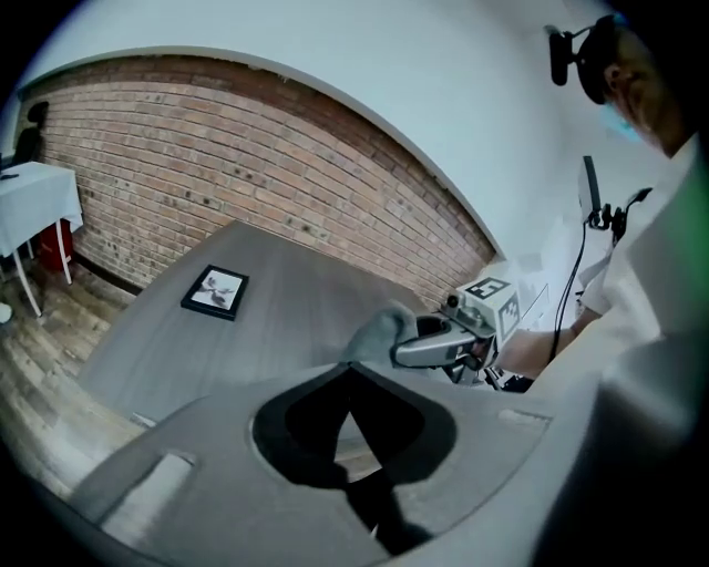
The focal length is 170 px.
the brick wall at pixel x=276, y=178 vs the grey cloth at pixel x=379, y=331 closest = The grey cloth.
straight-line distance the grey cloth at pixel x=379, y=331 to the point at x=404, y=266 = 99.4 cm.
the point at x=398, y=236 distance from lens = 98.4 cm.
